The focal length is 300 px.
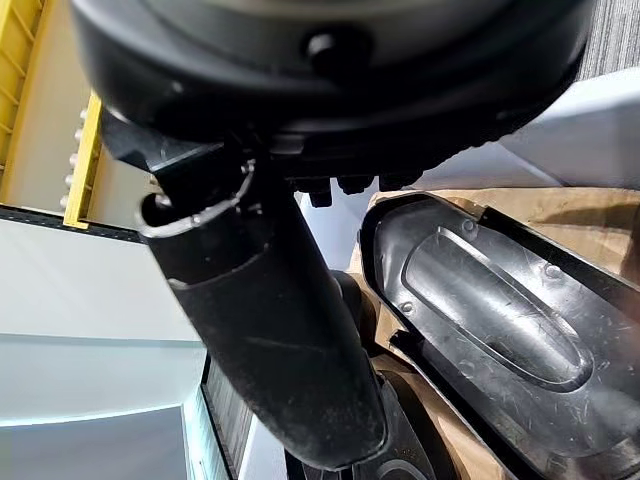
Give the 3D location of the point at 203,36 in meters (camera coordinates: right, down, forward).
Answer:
(-0.016, -0.029, 0.041)

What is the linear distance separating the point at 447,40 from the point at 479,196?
0.27 meters

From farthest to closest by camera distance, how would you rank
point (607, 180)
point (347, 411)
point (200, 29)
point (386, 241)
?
point (386, 241) → point (607, 180) → point (347, 411) → point (200, 29)

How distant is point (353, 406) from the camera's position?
0.224 feet

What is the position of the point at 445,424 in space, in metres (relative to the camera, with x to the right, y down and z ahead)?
(0.103, 0.142, 0.243)

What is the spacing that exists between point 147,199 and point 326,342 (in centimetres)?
4.4

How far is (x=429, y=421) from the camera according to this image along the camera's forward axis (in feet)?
0.81

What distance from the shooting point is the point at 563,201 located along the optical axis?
8.69 inches

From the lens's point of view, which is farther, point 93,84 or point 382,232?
point 382,232

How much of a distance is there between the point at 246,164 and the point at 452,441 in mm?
275

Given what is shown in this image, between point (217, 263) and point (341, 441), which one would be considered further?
point (341, 441)

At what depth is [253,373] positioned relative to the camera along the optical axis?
62 mm

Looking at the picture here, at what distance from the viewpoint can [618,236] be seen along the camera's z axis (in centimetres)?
19.3

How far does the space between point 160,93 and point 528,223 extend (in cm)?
27.0

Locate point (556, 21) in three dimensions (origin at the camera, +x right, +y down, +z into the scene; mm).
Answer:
(35, -33, 42)

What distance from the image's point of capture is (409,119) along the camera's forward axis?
5.3 cm

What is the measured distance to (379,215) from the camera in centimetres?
31.4

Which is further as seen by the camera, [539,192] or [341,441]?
[539,192]

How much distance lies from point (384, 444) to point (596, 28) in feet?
2.67

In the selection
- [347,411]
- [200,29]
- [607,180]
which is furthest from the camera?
[607,180]

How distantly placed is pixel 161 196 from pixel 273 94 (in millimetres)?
28

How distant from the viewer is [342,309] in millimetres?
66

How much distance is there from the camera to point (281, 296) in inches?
2.21
